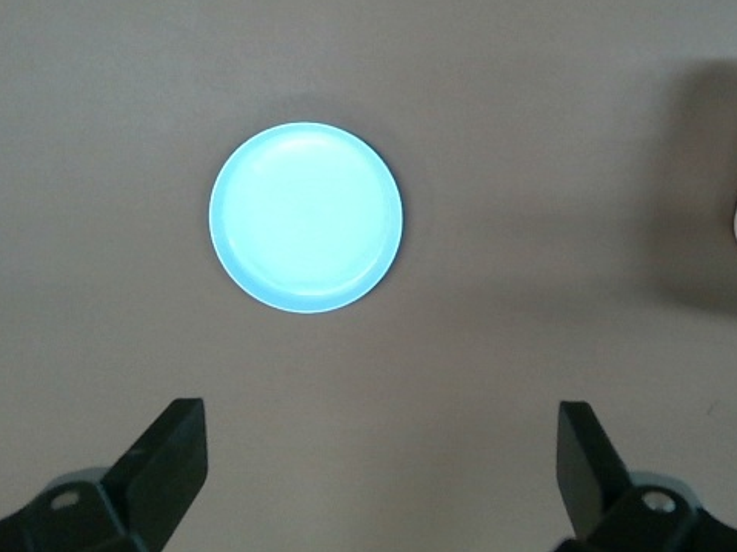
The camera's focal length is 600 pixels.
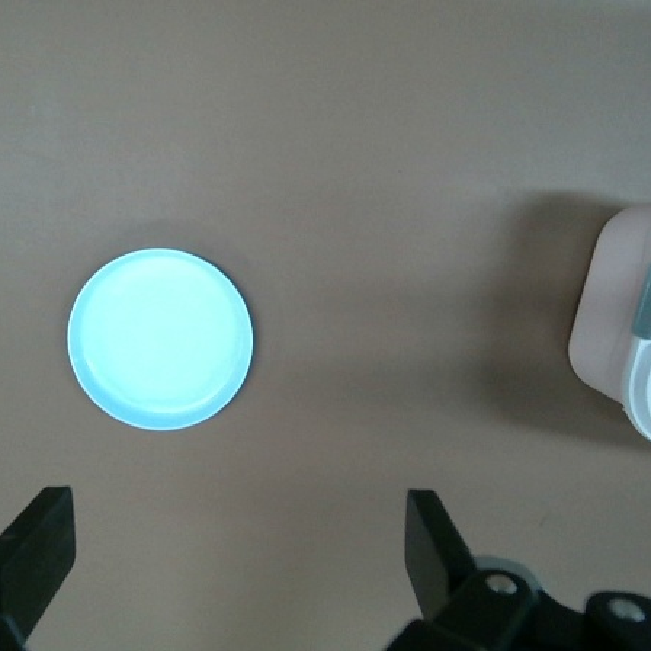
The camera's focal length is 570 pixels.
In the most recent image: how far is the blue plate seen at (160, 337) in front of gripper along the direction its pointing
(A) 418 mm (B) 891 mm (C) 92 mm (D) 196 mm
A

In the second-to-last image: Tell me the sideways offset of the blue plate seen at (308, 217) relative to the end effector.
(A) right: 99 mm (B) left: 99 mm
B

